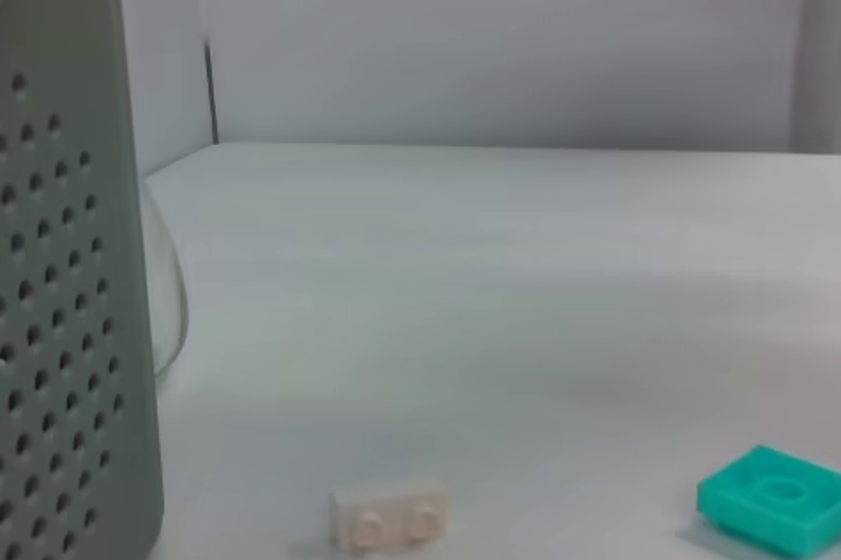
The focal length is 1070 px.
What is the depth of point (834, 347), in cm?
40.0
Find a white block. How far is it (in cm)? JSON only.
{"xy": [391, 518], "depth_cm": 29.9}
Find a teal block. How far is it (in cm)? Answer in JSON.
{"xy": [771, 499], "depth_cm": 29.2}
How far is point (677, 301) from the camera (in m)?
0.45
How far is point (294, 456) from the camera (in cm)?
35.4
